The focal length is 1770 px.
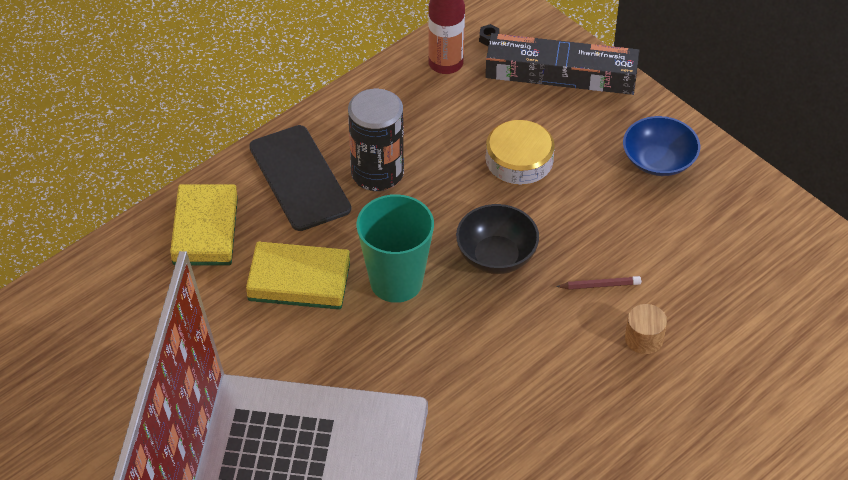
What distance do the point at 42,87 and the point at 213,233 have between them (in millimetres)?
1545

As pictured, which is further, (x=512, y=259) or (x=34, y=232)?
(x=34, y=232)

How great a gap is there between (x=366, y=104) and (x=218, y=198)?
0.22 meters

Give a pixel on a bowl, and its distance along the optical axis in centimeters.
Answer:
(497, 238), 214.4 centimeters

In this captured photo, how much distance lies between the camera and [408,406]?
6.493ft

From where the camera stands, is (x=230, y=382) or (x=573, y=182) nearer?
(x=230, y=382)

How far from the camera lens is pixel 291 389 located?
6.541 feet

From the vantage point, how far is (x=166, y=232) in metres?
2.15

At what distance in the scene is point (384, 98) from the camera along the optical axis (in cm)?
212.9

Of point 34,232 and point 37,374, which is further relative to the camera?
point 34,232

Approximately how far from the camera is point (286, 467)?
1.93m

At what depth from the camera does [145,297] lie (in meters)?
2.09

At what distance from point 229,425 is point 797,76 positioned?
1.02m

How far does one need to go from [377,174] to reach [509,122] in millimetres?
186

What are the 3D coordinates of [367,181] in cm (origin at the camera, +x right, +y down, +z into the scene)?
(-6.9, -7.2, 218.0)

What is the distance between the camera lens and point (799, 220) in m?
2.17

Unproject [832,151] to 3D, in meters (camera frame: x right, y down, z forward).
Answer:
(0.585, -0.127, 2.538)

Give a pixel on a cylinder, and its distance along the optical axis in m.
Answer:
(645, 329), 2.015 m

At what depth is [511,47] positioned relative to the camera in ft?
7.56
